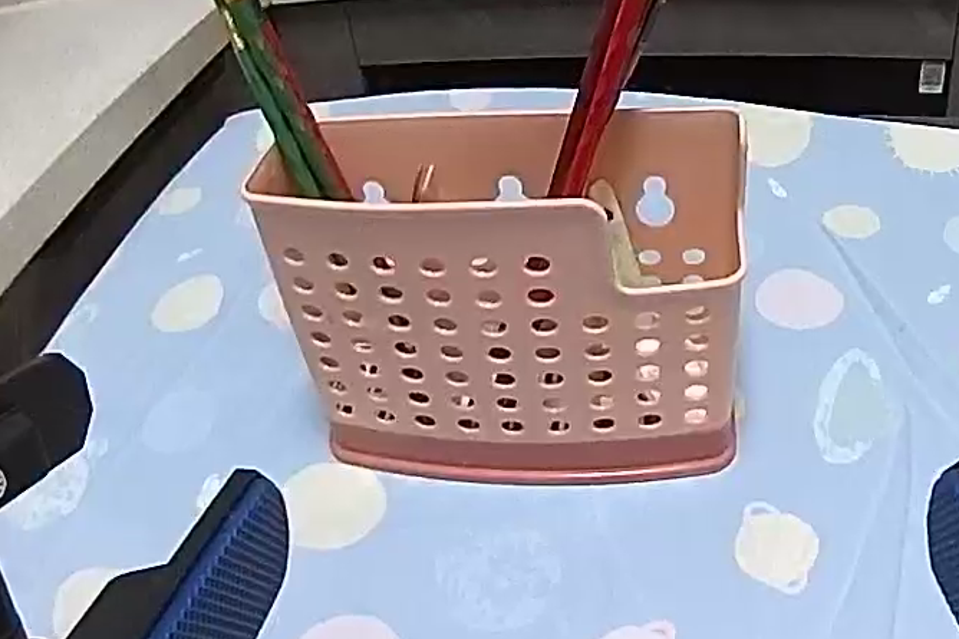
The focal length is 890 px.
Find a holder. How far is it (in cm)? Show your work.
Location: (513, 310)
Opposite edges: (284, 303), (739, 292)
Apparent size = √((739 - 284)² + (303 - 292)²) = 455 px
Real size ≈ 17.8 cm
Distance = focal length · real size / apparent size = 890 · 17.8 / 455 = 34.8 cm
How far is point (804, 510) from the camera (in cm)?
35.7
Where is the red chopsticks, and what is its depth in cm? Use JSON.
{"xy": [620, 33], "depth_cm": 31.2}
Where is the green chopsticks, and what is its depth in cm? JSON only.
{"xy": [262, 62], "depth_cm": 32.8}
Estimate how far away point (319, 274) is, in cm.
32.4
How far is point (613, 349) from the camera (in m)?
0.34
